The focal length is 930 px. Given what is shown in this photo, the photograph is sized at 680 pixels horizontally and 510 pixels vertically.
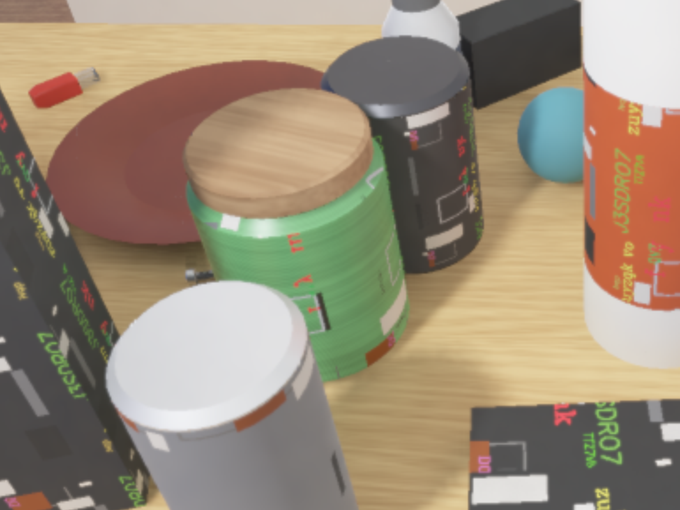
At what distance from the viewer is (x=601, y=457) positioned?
0.38 meters

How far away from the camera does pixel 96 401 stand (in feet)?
1.29

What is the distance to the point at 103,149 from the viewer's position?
63.4 centimetres

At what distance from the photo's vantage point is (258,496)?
33.1 centimetres

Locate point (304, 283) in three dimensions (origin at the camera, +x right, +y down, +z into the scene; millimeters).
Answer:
(-14, 12, 414)

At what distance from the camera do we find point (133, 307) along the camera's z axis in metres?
0.53

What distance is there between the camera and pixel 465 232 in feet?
1.63

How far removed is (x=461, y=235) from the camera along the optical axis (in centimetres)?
49.6

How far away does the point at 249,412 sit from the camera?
305mm

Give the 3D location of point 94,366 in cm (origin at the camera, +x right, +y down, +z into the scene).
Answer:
(-9.5, 4.4, 39.7)

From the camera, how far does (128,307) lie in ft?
1.74
